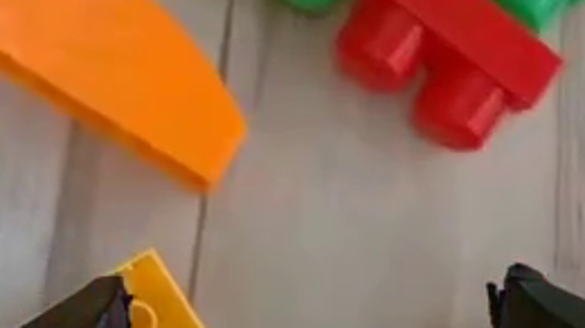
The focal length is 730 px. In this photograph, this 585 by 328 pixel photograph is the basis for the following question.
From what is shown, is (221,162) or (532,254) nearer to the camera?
(221,162)

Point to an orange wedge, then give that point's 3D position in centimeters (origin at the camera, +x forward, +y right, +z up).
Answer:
(91, 39), at (19.9, -5.5, 3.4)

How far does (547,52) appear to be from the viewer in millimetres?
228

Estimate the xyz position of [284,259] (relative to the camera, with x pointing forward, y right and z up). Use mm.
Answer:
(233, -3, -31)

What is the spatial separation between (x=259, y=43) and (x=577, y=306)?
0.167 m

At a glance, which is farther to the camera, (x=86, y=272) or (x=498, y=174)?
(x=498, y=174)

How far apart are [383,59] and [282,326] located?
89mm

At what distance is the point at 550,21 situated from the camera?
269 mm

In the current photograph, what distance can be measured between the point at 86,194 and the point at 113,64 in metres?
0.046

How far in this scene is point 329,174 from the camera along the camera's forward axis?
241 mm

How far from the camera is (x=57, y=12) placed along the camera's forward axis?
19.8cm

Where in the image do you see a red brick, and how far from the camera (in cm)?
(451, 39), 22.3 cm

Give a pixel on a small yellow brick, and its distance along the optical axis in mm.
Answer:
(151, 320), 200 mm

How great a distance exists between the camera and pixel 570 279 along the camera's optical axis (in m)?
0.254

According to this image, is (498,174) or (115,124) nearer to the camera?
(115,124)

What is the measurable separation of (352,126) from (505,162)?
5.5 cm

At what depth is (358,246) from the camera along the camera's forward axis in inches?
9.43

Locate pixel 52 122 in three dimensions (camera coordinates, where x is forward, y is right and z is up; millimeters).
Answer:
(224, -75, 13)

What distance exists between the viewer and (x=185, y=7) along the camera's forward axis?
240mm

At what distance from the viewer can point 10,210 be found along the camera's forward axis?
21.7 centimetres
